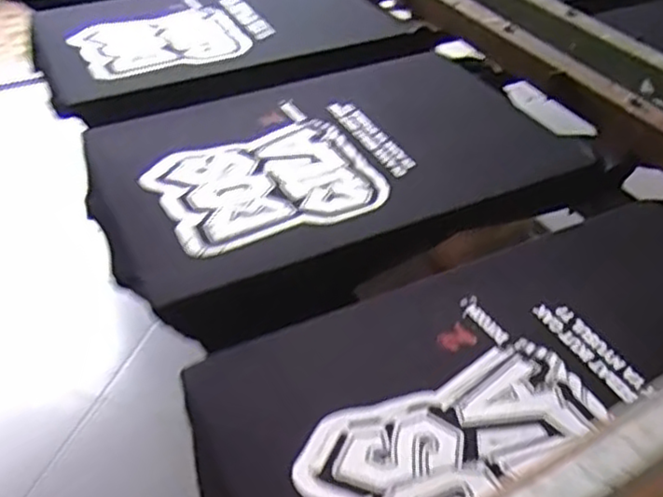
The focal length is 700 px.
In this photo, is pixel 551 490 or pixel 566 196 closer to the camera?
pixel 551 490

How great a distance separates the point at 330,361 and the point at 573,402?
23.9 cm

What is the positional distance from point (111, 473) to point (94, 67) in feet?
3.685

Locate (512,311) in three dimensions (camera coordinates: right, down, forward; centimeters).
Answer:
(18.5, 6.5, 70.9)

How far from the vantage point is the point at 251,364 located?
2.274ft

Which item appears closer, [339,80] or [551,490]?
[551,490]

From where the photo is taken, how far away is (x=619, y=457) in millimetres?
462

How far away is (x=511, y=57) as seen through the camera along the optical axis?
1.166 meters

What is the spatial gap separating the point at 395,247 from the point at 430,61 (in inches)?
19.11

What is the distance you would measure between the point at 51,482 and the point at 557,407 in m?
1.534

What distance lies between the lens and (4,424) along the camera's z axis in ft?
6.051

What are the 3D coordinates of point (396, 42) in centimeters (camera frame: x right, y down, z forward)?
(11.4, -35.9, 122.8)

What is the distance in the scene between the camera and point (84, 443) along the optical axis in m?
1.815

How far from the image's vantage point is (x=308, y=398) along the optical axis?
2.311ft

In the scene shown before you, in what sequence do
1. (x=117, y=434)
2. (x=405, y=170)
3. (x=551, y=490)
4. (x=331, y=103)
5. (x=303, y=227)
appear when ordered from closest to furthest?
(x=551, y=490)
(x=303, y=227)
(x=405, y=170)
(x=331, y=103)
(x=117, y=434)

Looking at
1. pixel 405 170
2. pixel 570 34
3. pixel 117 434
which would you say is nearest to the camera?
pixel 405 170

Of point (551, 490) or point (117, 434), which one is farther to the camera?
point (117, 434)

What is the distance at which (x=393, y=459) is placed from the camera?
58.5cm

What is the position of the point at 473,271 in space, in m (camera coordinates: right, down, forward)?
(0.153, 0.025, 0.750)

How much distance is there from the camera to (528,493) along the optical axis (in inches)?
17.43

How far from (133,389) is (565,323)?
1.422 meters

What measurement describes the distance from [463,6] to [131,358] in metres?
1.243

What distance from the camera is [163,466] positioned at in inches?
73.04
